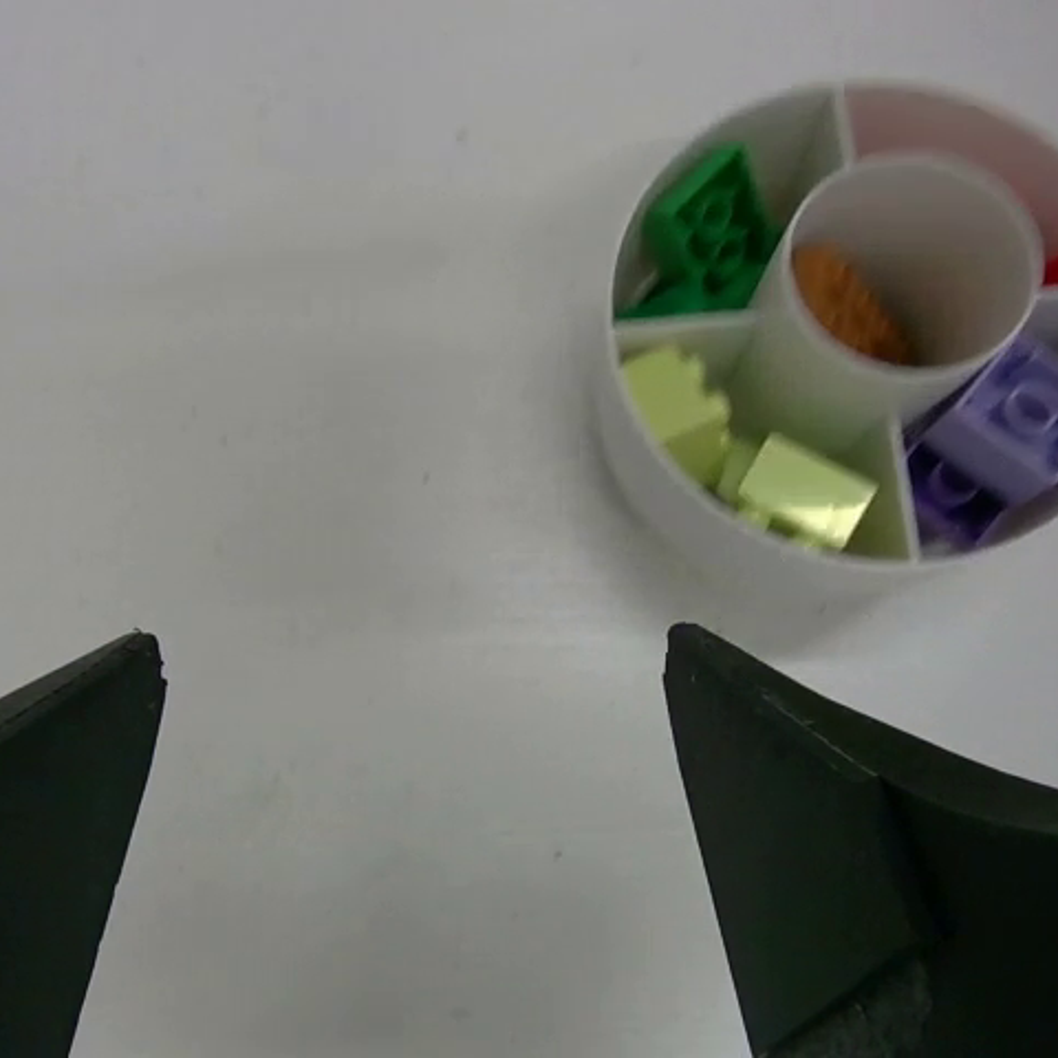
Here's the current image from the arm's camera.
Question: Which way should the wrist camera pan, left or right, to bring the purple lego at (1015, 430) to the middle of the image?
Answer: Right.

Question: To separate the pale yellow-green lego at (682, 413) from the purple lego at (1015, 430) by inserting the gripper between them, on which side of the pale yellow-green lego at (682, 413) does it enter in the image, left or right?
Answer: Right.

